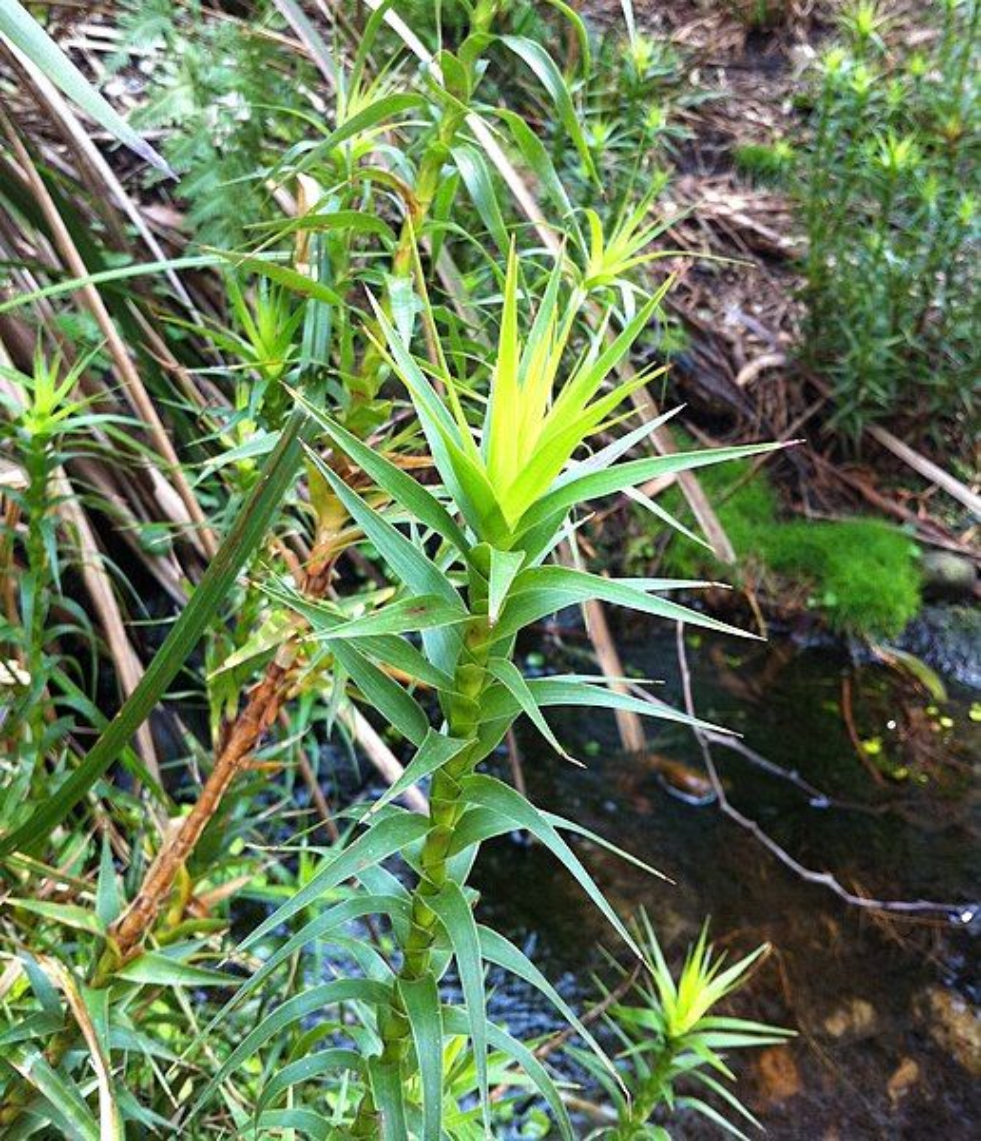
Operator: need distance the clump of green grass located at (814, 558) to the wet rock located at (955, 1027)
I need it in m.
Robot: 0.8
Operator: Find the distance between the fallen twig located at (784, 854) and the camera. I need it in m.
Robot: 1.7
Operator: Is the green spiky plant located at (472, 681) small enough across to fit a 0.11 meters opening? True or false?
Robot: false
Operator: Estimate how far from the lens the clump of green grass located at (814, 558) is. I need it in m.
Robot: 2.3
